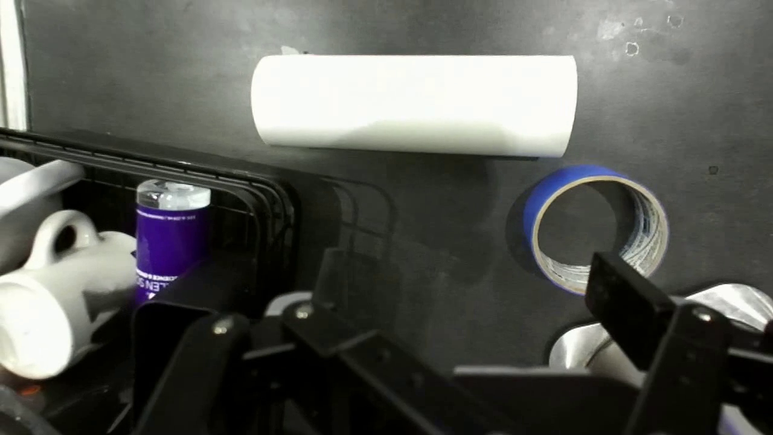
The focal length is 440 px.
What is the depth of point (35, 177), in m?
0.293
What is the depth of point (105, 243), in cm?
34.2
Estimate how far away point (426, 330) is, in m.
0.391
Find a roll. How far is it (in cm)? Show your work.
Location: (457, 104)
Opposite edges: (251, 103), (575, 106)
Span in pixels = √((575 - 251)² + (106 - 103)²) = 324 px
Real span ≈ 20.5 cm
Distance = focal length · real span / span in pixels = 440 · 20.5 / 324 = 27.8 cm
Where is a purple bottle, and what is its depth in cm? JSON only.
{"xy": [173, 203], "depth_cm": 30.5}
